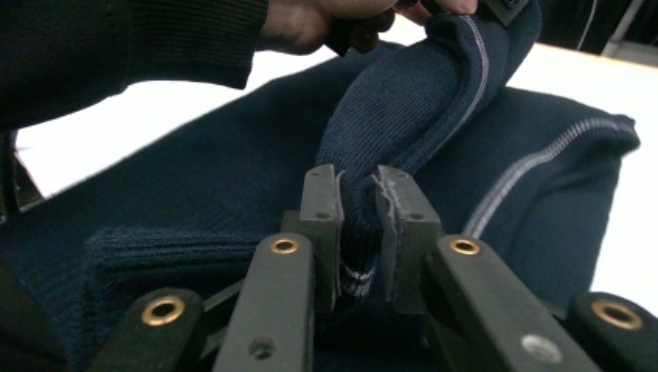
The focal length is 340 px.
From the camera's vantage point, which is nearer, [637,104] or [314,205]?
[314,205]

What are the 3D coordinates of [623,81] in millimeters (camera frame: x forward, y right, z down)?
(349, 307, -109)

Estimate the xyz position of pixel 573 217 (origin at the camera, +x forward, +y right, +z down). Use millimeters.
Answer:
(196, 144, 19)

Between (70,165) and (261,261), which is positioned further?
(70,165)

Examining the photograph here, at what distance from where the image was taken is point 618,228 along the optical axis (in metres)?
0.197

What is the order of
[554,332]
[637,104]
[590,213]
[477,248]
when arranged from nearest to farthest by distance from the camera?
1. [554,332]
2. [477,248]
3. [590,213]
4. [637,104]

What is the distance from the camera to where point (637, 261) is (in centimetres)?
18.0

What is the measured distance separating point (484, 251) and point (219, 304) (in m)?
0.055

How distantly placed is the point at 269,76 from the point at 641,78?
0.392 meters

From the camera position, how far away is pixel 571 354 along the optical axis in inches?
1.84

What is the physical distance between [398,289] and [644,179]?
0.251 metres

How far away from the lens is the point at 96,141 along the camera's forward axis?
0.266 meters

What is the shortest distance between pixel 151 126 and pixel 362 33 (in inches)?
7.46

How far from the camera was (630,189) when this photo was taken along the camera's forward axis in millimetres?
222

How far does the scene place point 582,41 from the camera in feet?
4.573

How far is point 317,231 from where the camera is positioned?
0.264 feet

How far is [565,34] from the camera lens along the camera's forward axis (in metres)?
1.416

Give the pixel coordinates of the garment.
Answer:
[419, 109]
